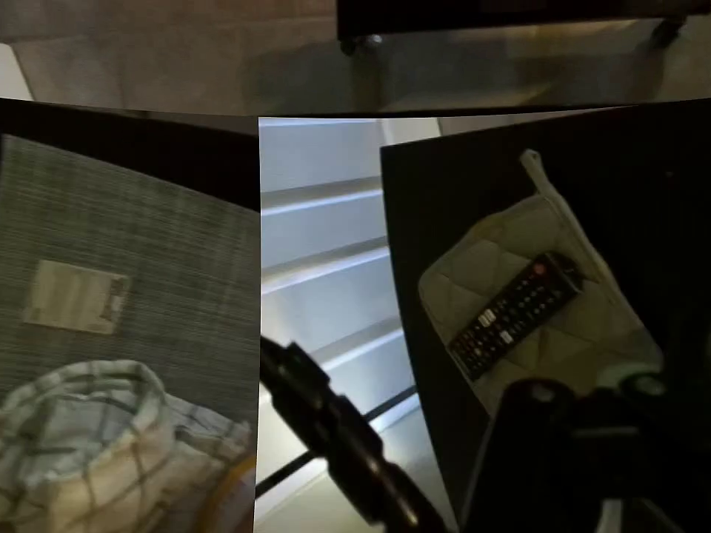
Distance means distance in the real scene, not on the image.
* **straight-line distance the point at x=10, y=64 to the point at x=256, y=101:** 66.3 centimeters
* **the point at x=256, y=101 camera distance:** 126.6 centimeters
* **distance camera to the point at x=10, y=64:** 137.2 centimeters
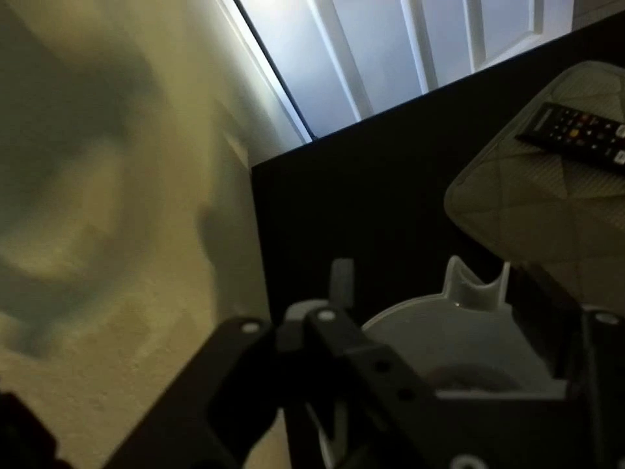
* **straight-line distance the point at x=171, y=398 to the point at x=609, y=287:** 34.3 centimeters
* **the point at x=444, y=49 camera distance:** 113.1 centimeters
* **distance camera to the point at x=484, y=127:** 46.0 centimeters
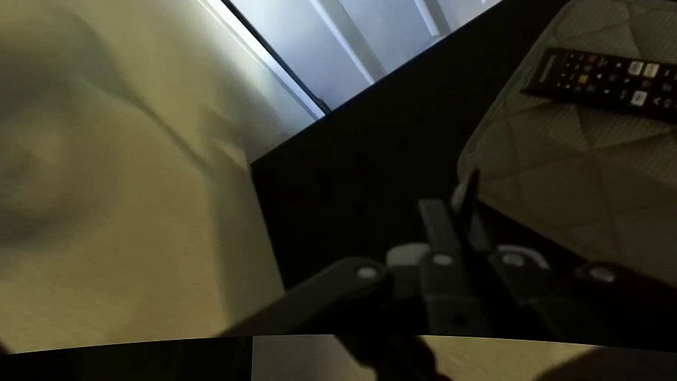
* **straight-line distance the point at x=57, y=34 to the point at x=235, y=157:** 21.9 centimeters
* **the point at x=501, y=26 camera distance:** 50.1 centimeters
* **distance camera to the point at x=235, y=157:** 57.3 centimeters
